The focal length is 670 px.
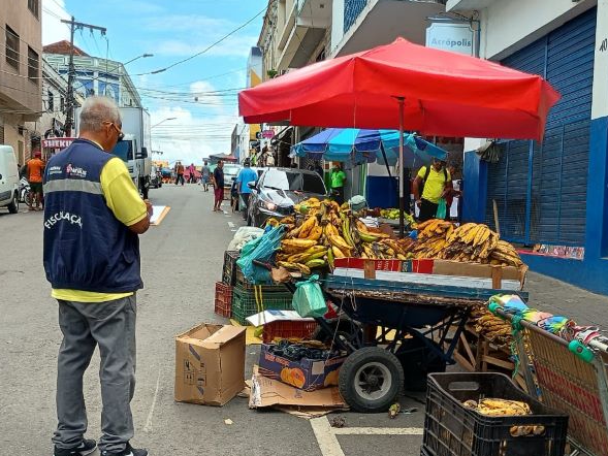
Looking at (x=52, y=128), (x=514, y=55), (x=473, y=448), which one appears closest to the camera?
(x=473, y=448)

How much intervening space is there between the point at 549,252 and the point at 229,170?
3181 cm

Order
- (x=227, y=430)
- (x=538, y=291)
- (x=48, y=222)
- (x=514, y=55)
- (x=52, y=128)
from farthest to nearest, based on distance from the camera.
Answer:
(x=52, y=128)
(x=514, y=55)
(x=538, y=291)
(x=227, y=430)
(x=48, y=222)

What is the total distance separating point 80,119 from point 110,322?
1.17m

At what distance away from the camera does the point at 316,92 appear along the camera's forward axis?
5.59 metres

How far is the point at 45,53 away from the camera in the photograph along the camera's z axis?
2543 inches

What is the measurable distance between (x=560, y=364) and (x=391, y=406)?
2.13m

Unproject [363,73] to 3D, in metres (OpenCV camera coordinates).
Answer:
(0.47, -1.20, 5.25)

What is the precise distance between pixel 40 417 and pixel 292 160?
30442 mm

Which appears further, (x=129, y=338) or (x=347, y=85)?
(x=347, y=85)

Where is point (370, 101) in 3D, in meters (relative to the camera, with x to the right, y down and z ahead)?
(0.73, -1.40, 7.46)

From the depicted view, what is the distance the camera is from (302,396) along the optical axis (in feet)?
16.3

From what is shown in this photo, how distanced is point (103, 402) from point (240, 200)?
21714 mm

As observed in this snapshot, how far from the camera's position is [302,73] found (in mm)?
6026

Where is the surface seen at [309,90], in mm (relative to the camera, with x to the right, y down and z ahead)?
(46, -1152, 5675)

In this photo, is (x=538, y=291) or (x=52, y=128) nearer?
(x=538, y=291)

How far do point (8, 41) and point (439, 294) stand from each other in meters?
32.9

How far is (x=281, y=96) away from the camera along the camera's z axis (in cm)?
612

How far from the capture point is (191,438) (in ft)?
14.2

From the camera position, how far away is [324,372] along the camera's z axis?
16.6ft

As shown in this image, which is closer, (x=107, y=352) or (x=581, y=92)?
(x=107, y=352)

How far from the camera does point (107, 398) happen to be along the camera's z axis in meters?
3.76

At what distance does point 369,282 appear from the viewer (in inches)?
189
